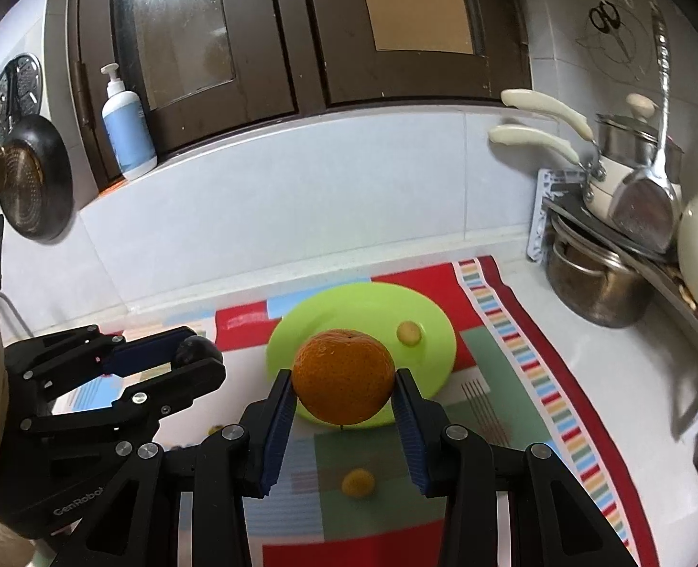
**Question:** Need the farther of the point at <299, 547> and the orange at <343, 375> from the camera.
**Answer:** point at <299, 547>

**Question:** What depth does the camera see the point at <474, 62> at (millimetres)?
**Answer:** 333

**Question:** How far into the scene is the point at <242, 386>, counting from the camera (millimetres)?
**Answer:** 321

